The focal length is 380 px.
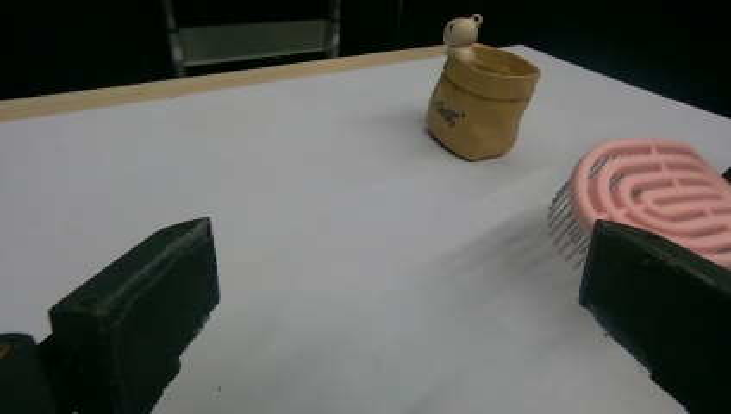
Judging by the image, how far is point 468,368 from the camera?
18.0 centimetres

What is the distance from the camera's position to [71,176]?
255 millimetres

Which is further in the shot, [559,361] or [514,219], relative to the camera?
[514,219]

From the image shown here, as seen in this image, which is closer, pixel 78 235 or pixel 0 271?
pixel 0 271

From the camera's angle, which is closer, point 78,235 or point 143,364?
point 143,364

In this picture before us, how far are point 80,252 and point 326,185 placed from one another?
0.155 meters

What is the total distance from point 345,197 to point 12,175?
0.224 m

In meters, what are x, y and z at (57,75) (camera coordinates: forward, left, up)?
(1.166, 0.968, 0.415)

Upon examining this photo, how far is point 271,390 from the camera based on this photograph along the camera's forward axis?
16.1cm

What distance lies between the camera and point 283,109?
0.367 m

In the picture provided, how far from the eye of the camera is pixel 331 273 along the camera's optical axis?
0.708 ft

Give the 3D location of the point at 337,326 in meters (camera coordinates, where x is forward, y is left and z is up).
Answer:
(0.189, 0.015, -0.061)

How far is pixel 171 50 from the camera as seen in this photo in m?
1.411

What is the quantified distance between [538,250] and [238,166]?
22.5 centimetres

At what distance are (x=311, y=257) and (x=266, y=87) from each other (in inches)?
9.88

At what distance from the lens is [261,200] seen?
0.846ft

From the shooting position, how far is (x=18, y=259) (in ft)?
0.652
